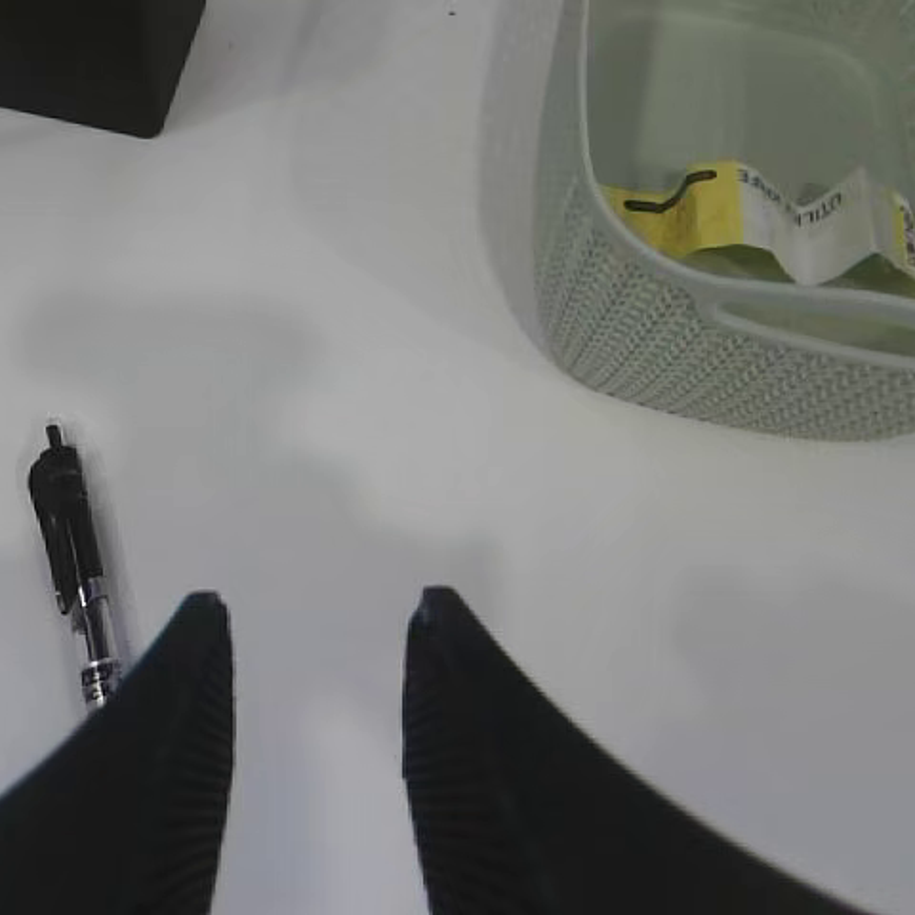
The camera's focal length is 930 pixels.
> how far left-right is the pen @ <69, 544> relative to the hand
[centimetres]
6.9 centimetres to the left, roughly.
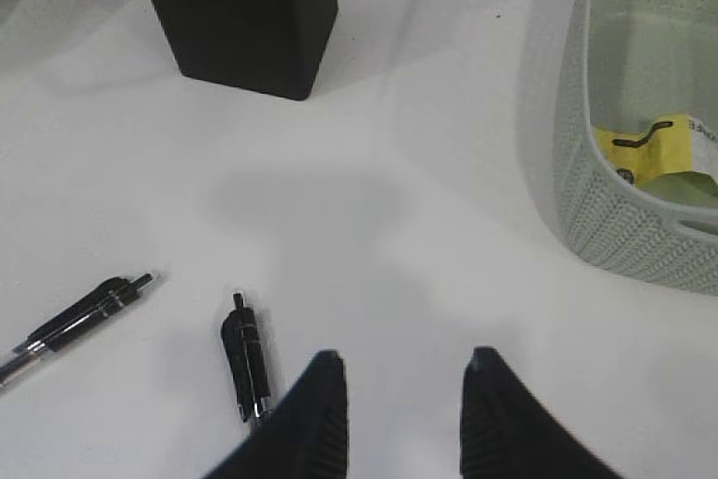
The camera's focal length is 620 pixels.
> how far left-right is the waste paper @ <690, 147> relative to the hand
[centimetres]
14.6 centimetres to the right, roughly.
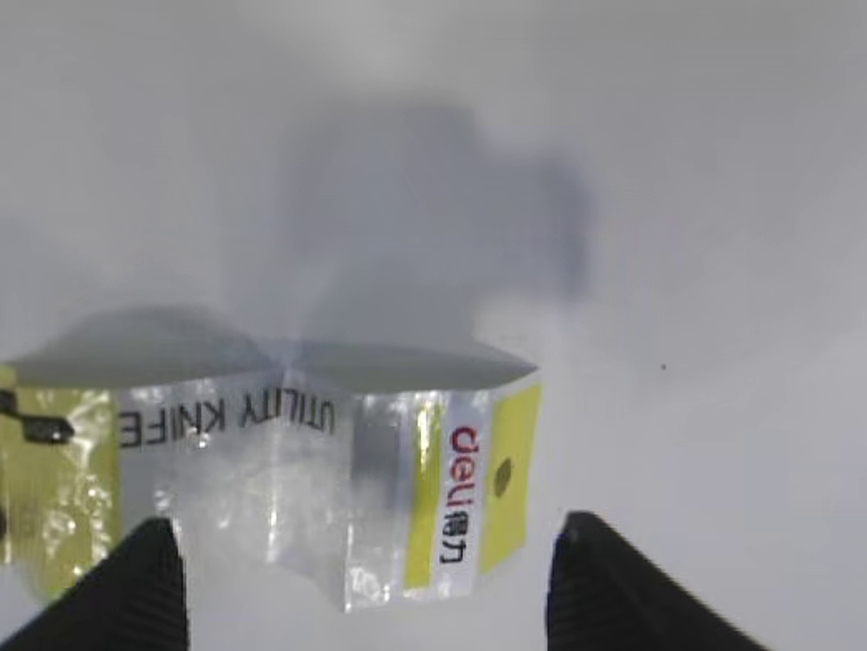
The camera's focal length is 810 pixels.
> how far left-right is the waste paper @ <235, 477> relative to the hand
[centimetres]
2.3 centimetres to the left, roughly.
